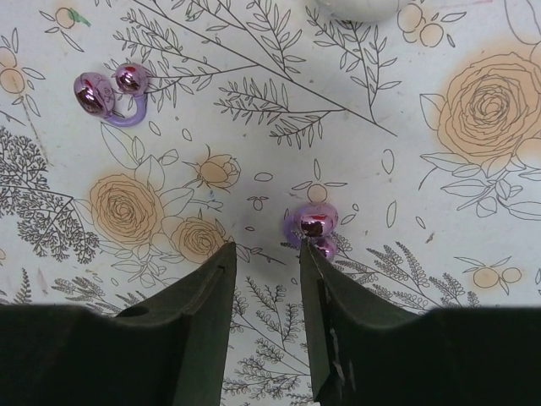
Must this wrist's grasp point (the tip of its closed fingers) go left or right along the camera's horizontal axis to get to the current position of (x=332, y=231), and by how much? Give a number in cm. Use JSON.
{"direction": "right", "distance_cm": 3.1}

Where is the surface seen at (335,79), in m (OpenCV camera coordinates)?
(0.026, -0.052, 0.134)

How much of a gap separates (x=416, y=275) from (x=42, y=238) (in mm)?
201

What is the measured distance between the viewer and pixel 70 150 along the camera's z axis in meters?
0.162

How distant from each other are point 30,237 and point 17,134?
5.8cm

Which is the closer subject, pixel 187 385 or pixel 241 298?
pixel 187 385

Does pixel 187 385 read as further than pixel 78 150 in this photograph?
No

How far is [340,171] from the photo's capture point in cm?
14.7

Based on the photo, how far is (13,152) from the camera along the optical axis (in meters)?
0.167

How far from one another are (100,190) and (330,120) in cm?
11.9

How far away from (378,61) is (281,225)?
8.2 cm

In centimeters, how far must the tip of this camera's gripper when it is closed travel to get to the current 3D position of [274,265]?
2.3

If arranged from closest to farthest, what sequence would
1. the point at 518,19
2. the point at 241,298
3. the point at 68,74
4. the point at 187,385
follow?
the point at 187,385 → the point at 518,19 → the point at 68,74 → the point at 241,298

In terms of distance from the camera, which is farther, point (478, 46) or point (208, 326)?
point (478, 46)

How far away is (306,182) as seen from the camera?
15.1 cm

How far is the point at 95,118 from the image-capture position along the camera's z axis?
15.4 centimetres

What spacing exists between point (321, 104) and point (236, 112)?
37 mm

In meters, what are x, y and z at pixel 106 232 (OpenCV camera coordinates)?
(-0.088, 0.014, 0.177)

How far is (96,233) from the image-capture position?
178mm

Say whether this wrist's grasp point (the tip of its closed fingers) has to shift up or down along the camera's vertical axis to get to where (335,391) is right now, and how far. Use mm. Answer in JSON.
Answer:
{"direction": "down", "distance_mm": 22}

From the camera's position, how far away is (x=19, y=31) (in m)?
0.145

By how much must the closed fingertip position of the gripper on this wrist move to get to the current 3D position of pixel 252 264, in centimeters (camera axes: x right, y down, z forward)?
(-0.8, 1.0, 2.2)

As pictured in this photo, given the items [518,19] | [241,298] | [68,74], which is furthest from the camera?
[241,298]

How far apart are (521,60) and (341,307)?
0.390 feet

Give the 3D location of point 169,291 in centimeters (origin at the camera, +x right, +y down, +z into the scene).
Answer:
(-2.8, 2.3, 9.1)

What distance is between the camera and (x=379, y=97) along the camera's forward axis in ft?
0.440

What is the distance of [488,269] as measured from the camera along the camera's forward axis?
0.154 metres
